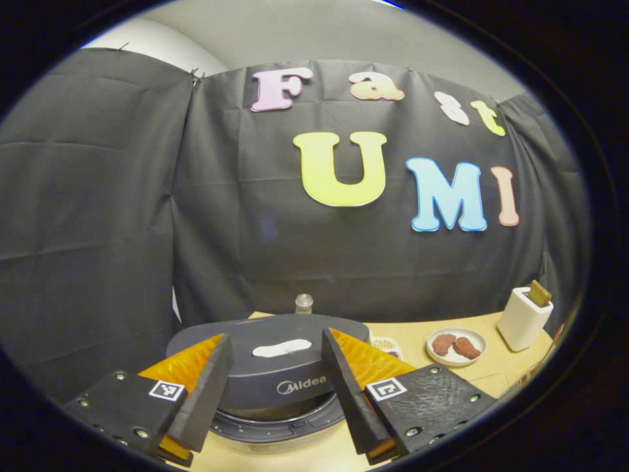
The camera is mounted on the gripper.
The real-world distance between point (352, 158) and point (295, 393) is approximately 31.2 in.
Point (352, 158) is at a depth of 29.1 in.
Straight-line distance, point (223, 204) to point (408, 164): 29.9 in.
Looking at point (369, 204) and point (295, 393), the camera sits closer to point (295, 393).
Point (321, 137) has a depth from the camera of 28.9 in.
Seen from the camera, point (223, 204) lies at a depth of 29.8 in.
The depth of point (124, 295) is 19.9 in.
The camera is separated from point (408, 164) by 28.6 in.
